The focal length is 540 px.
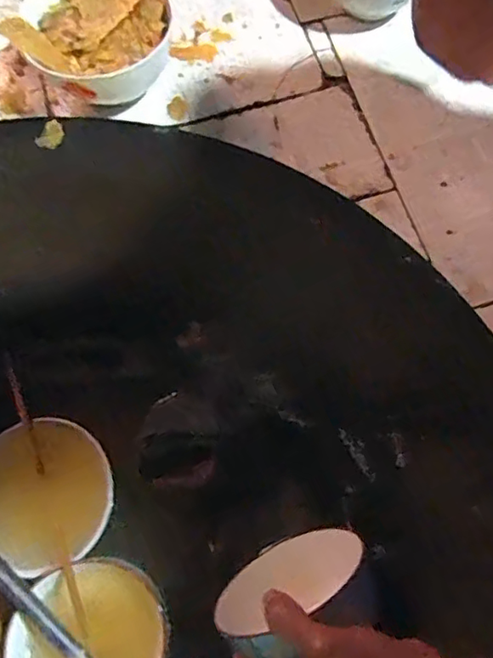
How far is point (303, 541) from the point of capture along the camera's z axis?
1.531 feet

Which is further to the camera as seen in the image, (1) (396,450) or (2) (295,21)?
(2) (295,21)

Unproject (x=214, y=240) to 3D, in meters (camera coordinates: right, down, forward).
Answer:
(-0.028, -0.084, 0.522)

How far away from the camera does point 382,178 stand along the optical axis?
470 mm

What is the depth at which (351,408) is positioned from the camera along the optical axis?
1.609ft

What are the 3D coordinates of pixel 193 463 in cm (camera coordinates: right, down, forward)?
(-4.6, 12.2, 49.7)

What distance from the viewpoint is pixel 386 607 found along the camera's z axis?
1.311 feet

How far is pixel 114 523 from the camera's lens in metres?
0.502

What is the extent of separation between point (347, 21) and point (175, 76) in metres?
0.178

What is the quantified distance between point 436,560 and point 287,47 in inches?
18.69

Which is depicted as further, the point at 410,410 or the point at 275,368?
the point at 275,368

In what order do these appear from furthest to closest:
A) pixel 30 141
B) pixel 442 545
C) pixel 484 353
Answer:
1. pixel 30 141
2. pixel 484 353
3. pixel 442 545

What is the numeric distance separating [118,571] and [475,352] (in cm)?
36.2

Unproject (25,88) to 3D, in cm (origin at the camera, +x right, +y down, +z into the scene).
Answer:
(-20.0, -22.0, 52.2)

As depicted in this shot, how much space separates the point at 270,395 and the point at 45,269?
248mm

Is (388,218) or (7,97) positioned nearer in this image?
(388,218)

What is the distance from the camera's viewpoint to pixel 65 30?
1.563 feet

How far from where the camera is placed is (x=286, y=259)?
516 mm

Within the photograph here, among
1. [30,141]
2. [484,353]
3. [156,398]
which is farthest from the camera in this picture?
[156,398]

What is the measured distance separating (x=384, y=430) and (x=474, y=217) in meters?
0.201

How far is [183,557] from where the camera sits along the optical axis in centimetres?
48.5

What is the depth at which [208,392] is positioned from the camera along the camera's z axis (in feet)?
1.762

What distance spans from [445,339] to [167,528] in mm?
301
